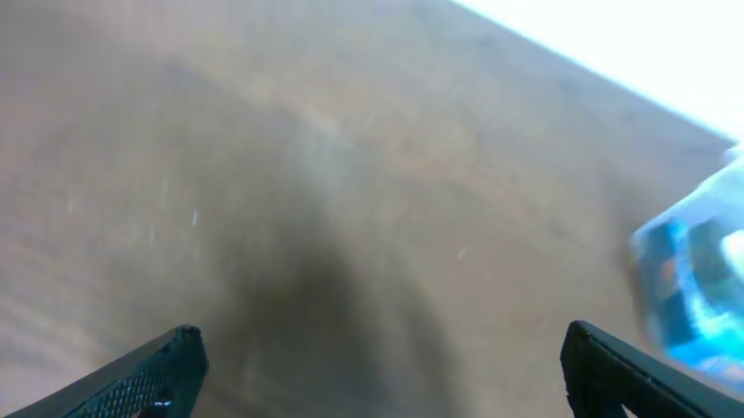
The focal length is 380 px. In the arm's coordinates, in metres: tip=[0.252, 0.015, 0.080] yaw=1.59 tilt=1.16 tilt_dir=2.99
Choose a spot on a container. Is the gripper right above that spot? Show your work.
Container: at (698, 279)
Going straight down, the gripper lands at: (296, 411)
Gap right in the image ≈ 0.245 m
Gap up in the image ≈ 0.087 m
Image right, in the arm's axes = (cos(yaw), sin(yaw)) = (cos(1.59), sin(1.59)) = (-0.019, 1.000)
Image up, in the arm's axes = (-sin(yaw), cos(yaw)) = (-1.000, -0.019)
Move = gap right · image right + gap up · image up = 0.245 · (-0.019, 1.000) + 0.087 · (-1.000, -0.019) = (-0.092, 0.243) m
Goal = tip + move = (0.252, 0.015) + (-0.092, 0.243) = (0.160, 0.258) m
Distance to move = √((-0.092)² + 0.243²) = 0.260 m
Lined up (within 0.02 m)? 0.260 ≥ 0.02, so no
